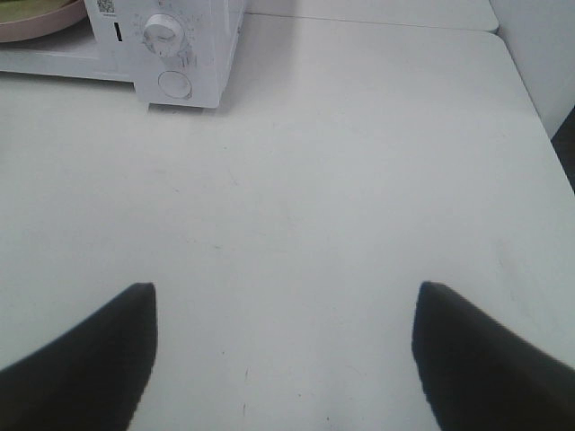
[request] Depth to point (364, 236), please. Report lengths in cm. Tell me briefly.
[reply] Point (364, 236) lies at roughly 43.2 cm from the camera.
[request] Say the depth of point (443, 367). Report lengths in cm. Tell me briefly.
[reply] Relative to the camera, point (443, 367) sits at a depth of 10.4 cm.
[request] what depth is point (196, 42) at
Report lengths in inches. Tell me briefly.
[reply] The estimated depth of point (196, 42) from the camera is 17.8 in.
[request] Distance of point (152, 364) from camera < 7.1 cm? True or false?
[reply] False
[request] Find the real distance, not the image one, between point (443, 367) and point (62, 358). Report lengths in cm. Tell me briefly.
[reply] The distance separating point (443, 367) and point (62, 358) is roughly 8.0 cm.
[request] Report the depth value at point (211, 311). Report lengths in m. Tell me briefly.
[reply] Point (211, 311) has a depth from the camera of 0.376 m.
